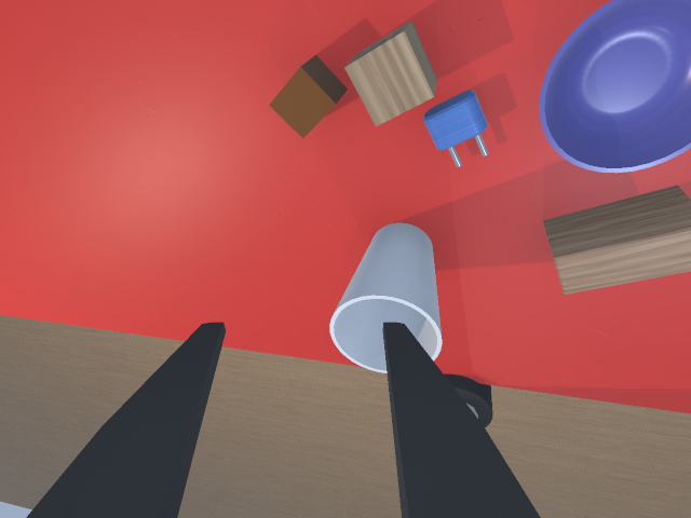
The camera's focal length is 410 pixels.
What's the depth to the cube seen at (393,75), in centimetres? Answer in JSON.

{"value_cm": 24.2}

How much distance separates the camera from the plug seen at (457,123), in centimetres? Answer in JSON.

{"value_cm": 26.9}

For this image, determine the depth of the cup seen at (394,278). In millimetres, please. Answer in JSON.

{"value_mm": 276}

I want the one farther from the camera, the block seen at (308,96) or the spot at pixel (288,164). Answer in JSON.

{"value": "spot at pixel (288,164)"}

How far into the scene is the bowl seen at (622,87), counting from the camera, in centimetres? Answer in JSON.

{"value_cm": 25.1}

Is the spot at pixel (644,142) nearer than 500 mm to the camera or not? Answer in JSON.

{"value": true}

